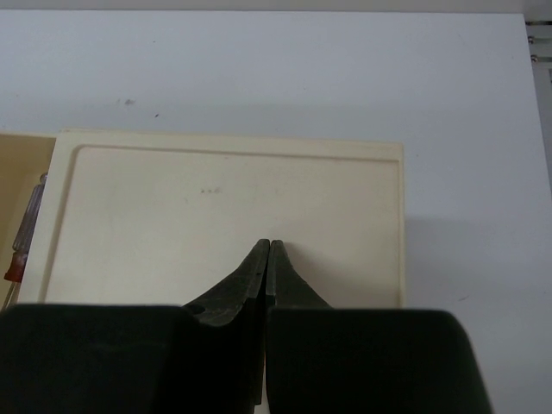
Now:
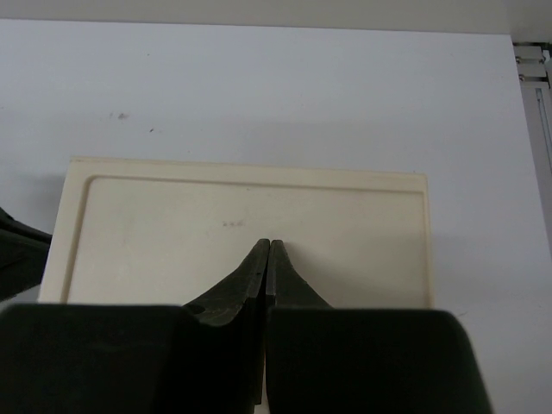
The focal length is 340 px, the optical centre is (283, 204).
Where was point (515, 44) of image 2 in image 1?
[528, 23]
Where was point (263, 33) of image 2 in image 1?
[267, 18]
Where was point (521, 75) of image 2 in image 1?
[533, 55]
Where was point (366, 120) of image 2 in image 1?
[369, 103]
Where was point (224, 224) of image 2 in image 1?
[202, 191]
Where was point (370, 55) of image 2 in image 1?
[374, 38]
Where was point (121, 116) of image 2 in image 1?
[127, 101]
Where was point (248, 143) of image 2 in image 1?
[251, 127]
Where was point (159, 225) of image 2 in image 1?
[141, 192]
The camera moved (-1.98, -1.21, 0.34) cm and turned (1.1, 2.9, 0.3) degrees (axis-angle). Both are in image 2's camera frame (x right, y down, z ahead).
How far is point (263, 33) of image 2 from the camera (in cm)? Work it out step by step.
Same point in image 1: (267, 18)
Lens distortion: small
Without the rotation = (267, 18) rotated by (-1.1, -2.9, -0.3) degrees = (249, 26)
Disparity in x = 249 − 263 = -14 px
Pixels from centre = 249 − 283 = -34 px
Depth = (focal length × move right − pixels from centre × move ahead) / disparity = (340 × (-1.98) − (-34) × 0.34) / (-14) = (-673.2 − (-11.56)) / (-14) = -661.64 / (-14) = 47.3 cm
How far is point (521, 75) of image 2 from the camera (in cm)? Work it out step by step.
Same point in image 1: (533, 55)
Lens distortion: small
Without the rotation = (533, 55) rotated by (-1.1, -2.9, -0.3) degrees = (505, 66)
Disparity in x = 505 − 521 = -16 px
Pixels from centre = 505 − 283 = 222 px
Depth = (focal length × move right − pixels from centre × move ahead) / disparity = (340 × (-1.98) − 222 × 0.34) / (-16) = (-673.2 − 75.48) / (-16) = -748.68 / (-16) = 46.8 cm
